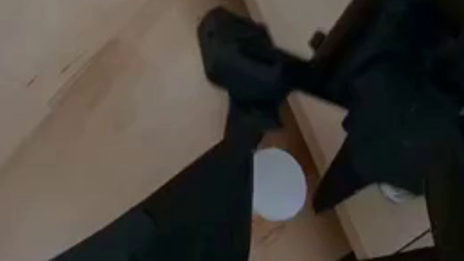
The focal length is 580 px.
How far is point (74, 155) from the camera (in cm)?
36.6
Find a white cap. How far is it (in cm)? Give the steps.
Position in the image: (279, 179)
Edges: (280, 150), (280, 220)
Apparent size = 220 - 150 = 70 px
True size ≈ 4.4 cm
Distance = focal length × true size / apparent size = 580 × 4.4 / 70 = 36.5 cm
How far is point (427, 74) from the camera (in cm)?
27.2
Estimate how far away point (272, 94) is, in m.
0.291
